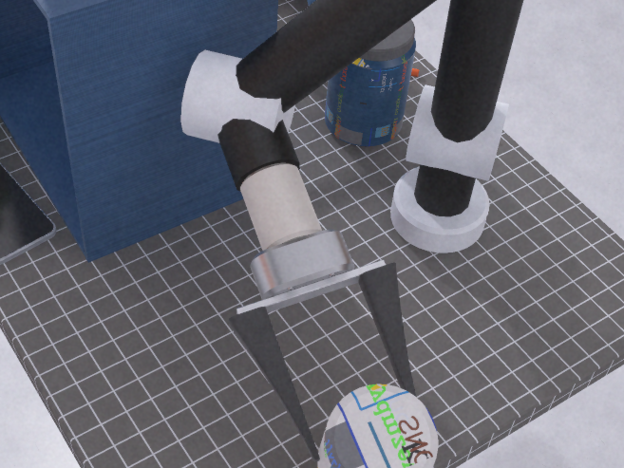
Operator: how about the jar at pixel 372,91, is it farther than 200 cm from the camera
(yes/no)
Robot: no
Operator: how about the surface at 43,443, is it farther than 380 cm from the camera
(yes/no)
Robot: no
Operator: how about the surface at 359,81, is it farther than 72 cm from the camera
(yes/no)
Robot: yes
Operator: how about the surface at 514,343, is it farther than 50 cm from the camera
(yes/no)
Robot: yes
Operator: how about the surface at 349,80, is it farther than 40 cm from the camera
(yes/no)
Robot: yes
Operator: how about the surface at 599,322, is it farther than 190 cm from the camera
(yes/no)
Robot: no
Operator: Which is at less depth: the surface at 547,57 or the surface at 520,430? Tell me briefly.
Robot: I'd say the surface at 520,430.
Operator: Report the point-to-point distance between the jar at pixel 372,91 and the surface at 349,80. Use cm. Tell me briefly.
Robot: About 2.6 cm.
